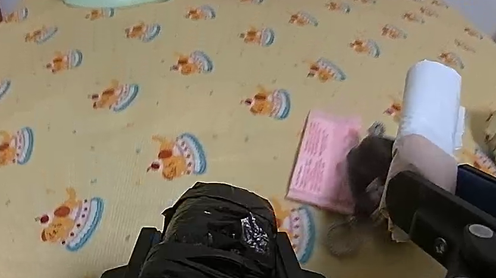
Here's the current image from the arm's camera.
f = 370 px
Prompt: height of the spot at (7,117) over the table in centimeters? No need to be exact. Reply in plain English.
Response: Measured up from the table, the spot at (7,117) is at 0 cm.

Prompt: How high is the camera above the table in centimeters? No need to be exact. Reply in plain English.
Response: The lens's height over the table is 16 cm.

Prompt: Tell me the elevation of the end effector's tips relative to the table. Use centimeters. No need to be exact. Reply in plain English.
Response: The fingertips are 5 cm off the table.

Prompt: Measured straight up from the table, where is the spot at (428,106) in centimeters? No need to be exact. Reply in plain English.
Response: Measured up from the table, the spot at (428,106) is at 9 cm.

